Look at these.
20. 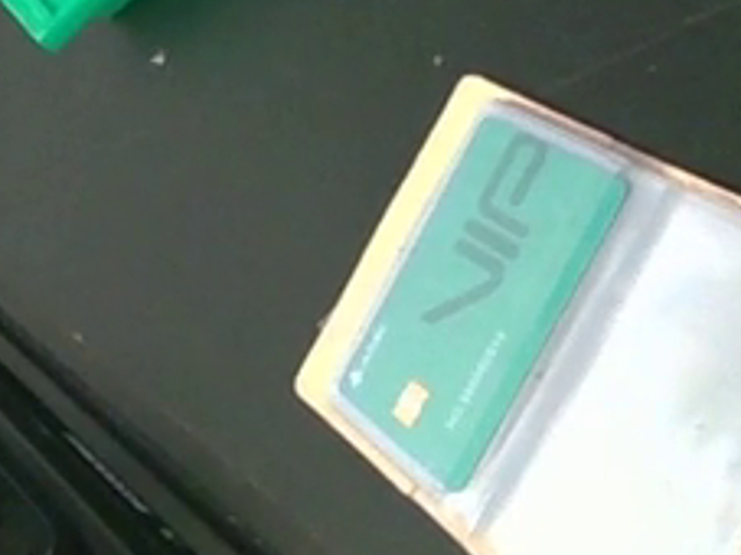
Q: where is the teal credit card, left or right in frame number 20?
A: Right
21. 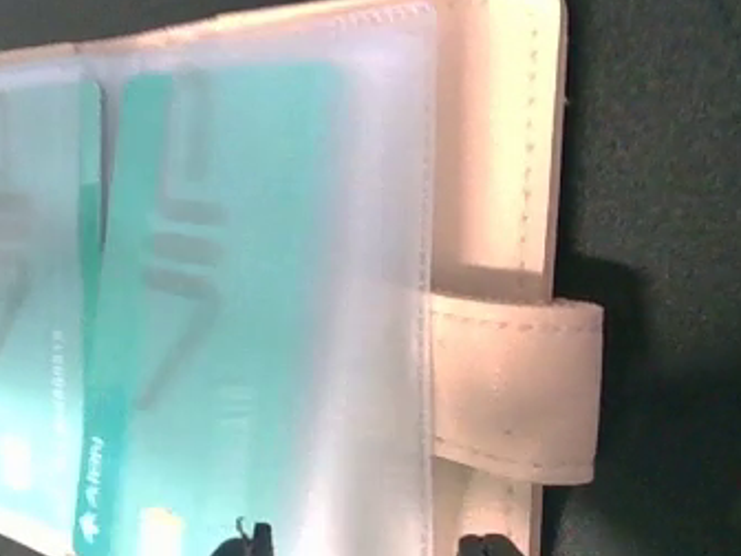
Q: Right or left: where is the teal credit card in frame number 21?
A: Left
